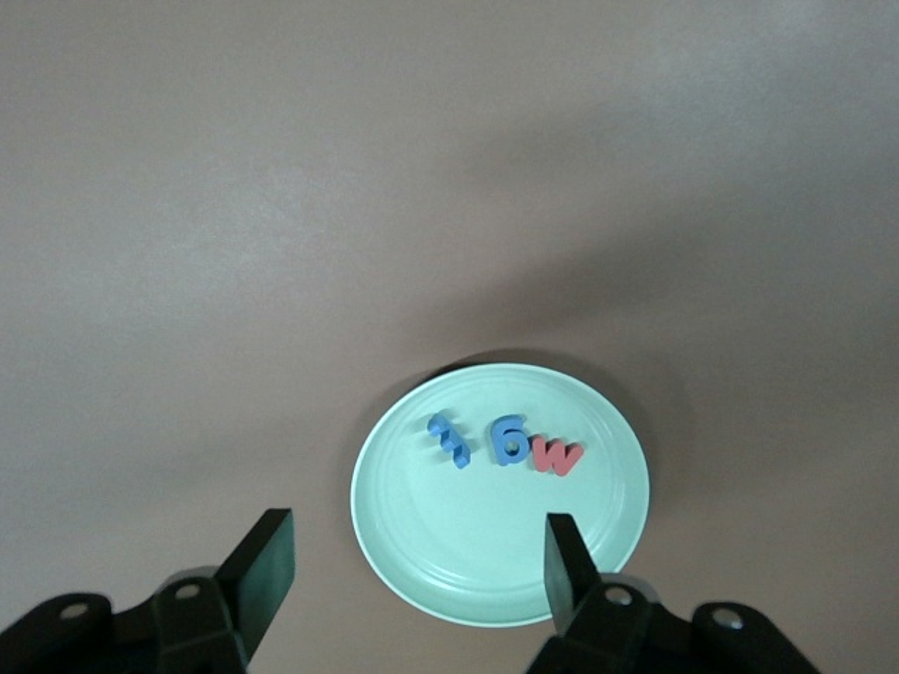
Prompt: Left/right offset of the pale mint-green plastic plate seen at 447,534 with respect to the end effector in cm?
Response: 0.5 centimeters to the right, more or less.

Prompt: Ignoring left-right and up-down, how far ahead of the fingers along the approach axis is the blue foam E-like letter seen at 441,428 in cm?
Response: That'd be 19.3 centimeters.

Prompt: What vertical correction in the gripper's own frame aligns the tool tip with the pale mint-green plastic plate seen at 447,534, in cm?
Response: Move 9.7 centimeters down.

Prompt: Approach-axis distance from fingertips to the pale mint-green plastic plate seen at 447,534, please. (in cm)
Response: Approx. 22.4 centimeters.

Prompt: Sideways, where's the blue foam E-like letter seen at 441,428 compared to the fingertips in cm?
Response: Should be 0.2 centimeters to the right.

